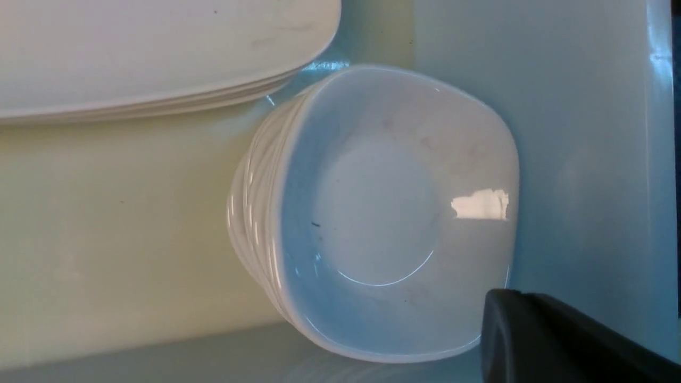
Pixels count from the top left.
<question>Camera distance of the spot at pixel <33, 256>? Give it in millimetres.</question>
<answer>222 millimetres.</answer>
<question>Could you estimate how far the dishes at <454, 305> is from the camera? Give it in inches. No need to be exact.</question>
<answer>9 inches.</answer>
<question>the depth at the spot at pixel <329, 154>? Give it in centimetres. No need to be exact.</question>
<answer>22 centimetres.</answer>
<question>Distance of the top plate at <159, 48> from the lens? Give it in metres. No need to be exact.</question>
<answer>0.22 metres.</answer>
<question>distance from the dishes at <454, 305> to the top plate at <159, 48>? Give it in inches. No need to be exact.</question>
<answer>7 inches.</answer>
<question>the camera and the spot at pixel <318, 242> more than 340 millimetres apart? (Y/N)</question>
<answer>N.</answer>
